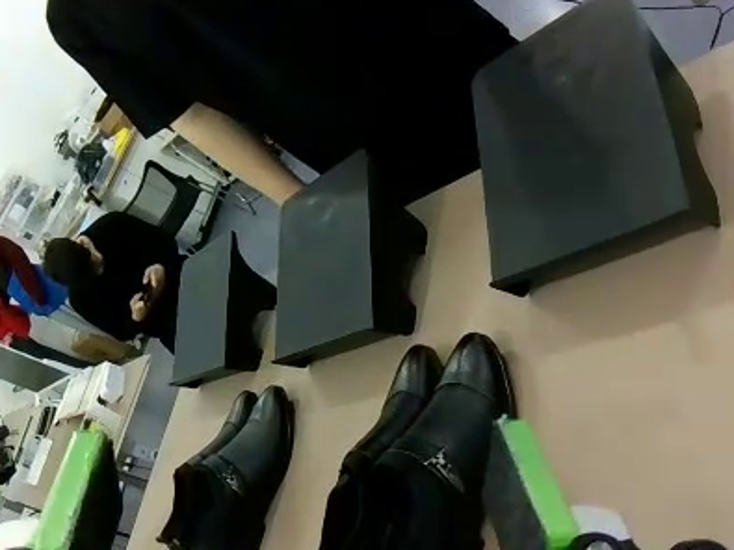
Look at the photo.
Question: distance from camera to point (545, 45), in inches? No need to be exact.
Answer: 25

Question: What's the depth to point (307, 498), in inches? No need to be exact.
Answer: 32

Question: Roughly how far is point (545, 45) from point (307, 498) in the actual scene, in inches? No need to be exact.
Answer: 24

